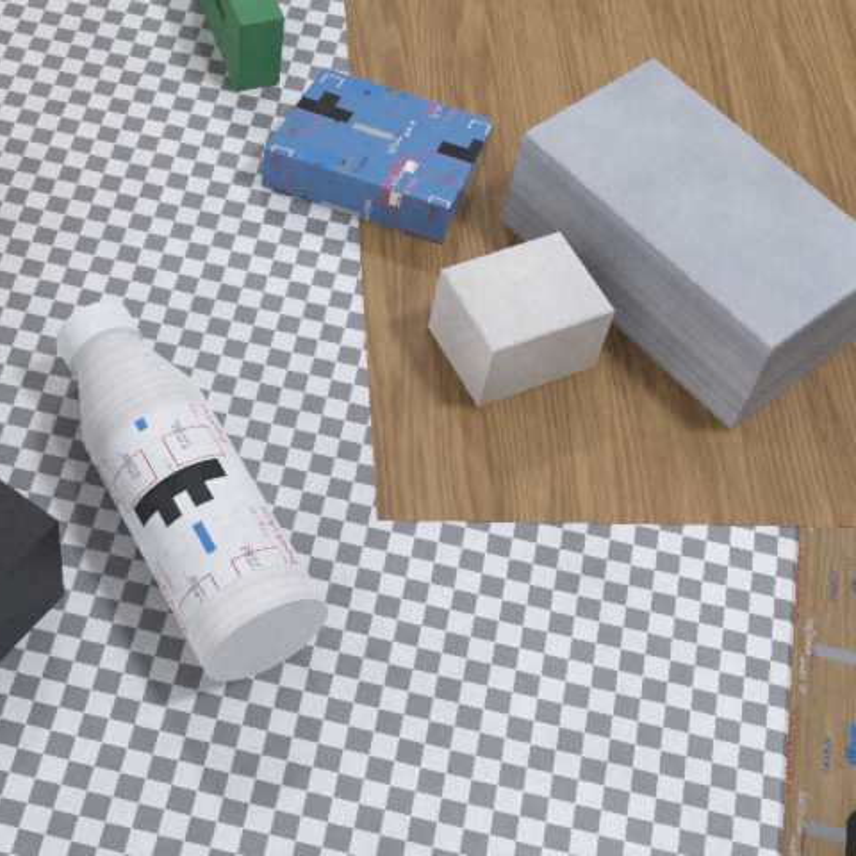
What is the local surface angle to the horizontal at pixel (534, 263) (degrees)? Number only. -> 0
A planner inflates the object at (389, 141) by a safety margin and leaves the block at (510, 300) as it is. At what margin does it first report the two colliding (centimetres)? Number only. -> 3.7
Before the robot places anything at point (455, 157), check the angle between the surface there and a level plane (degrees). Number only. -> 16
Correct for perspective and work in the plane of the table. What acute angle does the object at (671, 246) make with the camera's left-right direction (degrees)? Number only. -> 48
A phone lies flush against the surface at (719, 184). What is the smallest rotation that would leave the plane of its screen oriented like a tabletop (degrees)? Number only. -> 0
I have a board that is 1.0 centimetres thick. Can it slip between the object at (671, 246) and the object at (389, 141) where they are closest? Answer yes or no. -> yes
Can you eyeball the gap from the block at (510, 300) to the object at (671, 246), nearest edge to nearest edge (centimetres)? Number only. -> 1.1
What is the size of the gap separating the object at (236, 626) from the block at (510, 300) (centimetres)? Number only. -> 10.3
